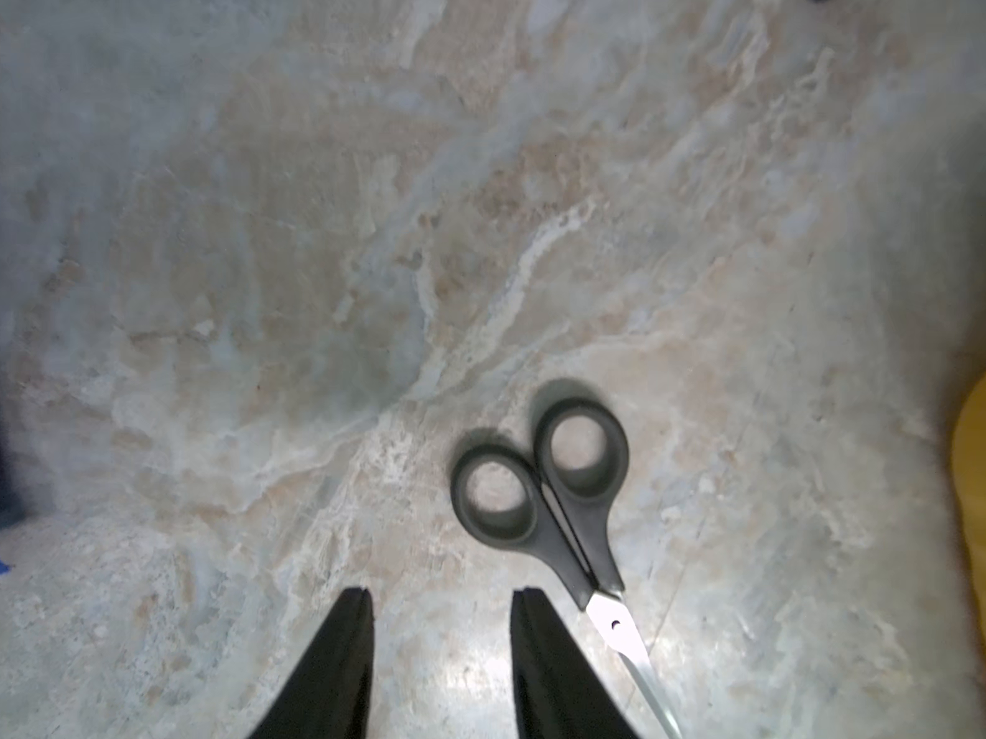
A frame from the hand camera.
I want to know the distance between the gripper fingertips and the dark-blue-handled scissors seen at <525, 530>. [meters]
0.066m
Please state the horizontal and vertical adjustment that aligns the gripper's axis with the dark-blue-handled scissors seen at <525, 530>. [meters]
0.031m to the right / 0.029m down
